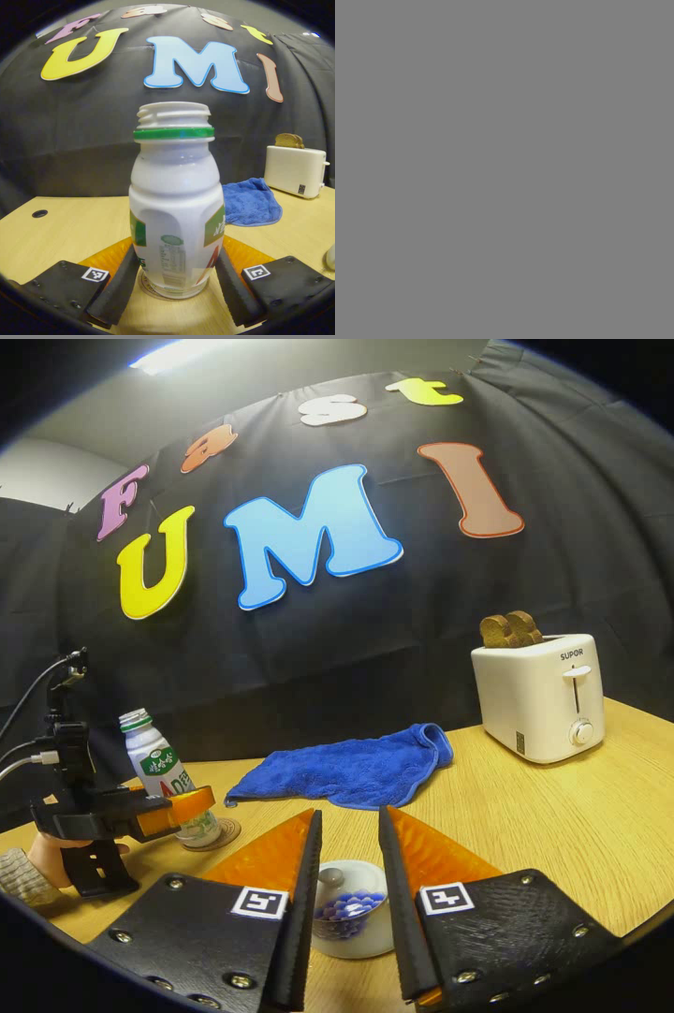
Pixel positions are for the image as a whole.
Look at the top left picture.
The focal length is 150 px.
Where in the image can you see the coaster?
[149, 290]

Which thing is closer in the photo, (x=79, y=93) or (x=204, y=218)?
(x=204, y=218)

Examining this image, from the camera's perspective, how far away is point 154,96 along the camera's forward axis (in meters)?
0.400

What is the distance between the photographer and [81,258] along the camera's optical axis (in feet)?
0.552

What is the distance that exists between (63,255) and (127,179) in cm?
31.0

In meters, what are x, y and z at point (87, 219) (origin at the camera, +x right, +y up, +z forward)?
(-0.194, -0.140, 0.303)

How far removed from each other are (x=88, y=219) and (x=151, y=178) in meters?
0.327

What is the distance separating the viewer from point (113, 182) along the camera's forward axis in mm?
435

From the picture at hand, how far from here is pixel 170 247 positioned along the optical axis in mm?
68

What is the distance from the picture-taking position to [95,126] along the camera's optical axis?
1.292 ft

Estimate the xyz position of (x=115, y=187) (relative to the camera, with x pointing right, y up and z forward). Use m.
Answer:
(-0.162, -0.071, 0.440)

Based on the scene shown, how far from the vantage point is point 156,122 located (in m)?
0.068

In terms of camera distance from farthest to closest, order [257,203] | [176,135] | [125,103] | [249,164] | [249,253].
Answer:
[249,164] → [125,103] → [257,203] → [249,253] → [176,135]

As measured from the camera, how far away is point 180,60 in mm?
377

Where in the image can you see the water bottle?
[174,195]

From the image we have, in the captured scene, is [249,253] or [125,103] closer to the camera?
[249,253]

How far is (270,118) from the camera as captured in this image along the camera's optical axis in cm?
46.4

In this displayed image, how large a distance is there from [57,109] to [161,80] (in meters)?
0.358

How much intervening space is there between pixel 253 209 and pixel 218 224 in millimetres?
278
